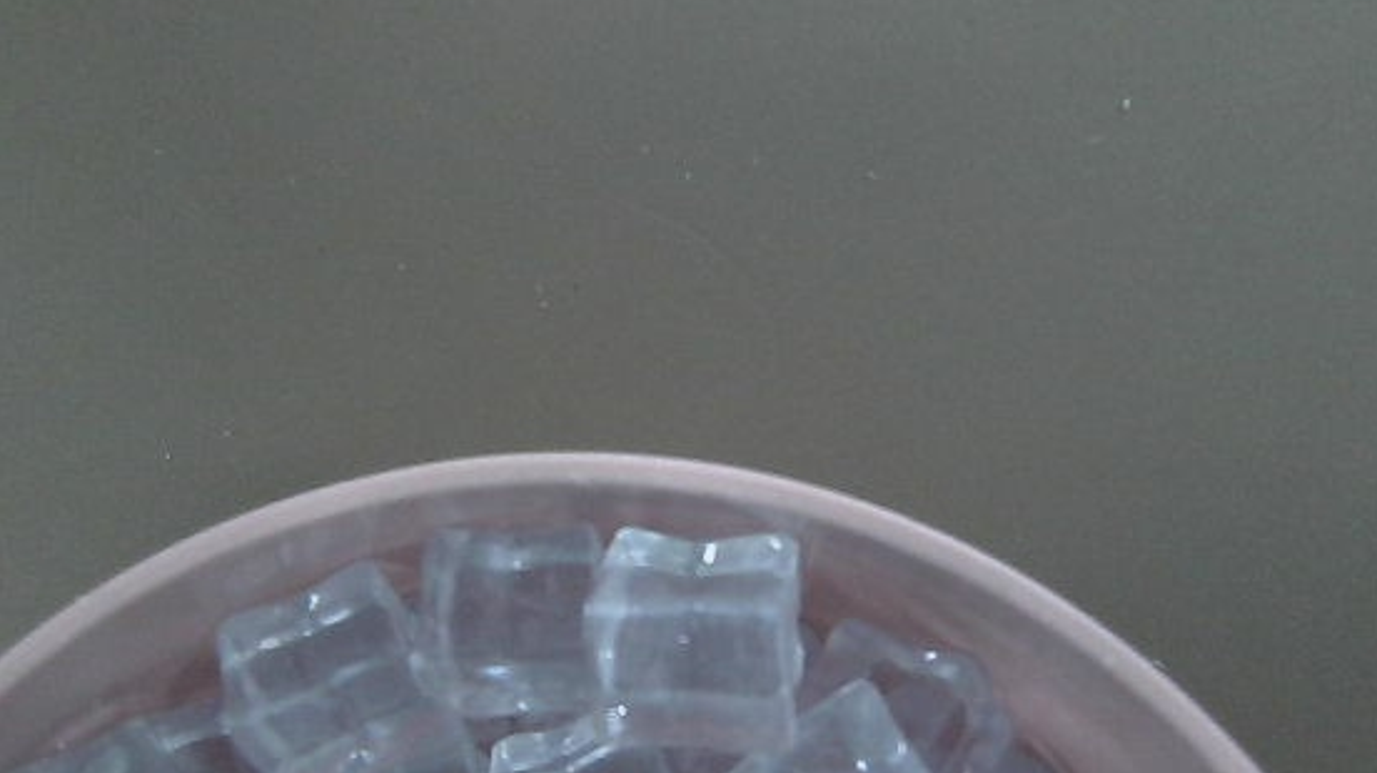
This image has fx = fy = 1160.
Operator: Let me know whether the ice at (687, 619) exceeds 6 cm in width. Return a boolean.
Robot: False
